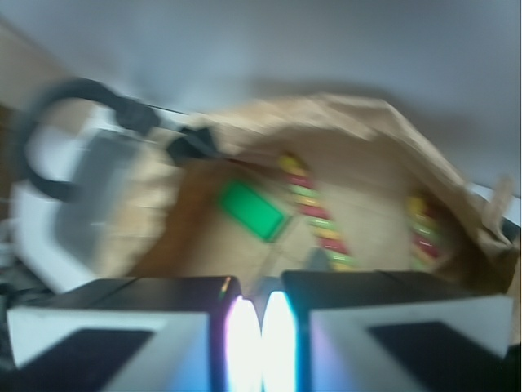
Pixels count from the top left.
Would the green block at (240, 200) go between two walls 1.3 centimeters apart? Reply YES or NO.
NO

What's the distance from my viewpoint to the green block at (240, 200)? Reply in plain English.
Around 24.7 centimeters.

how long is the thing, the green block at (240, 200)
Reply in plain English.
That's around 6.5 centimeters.

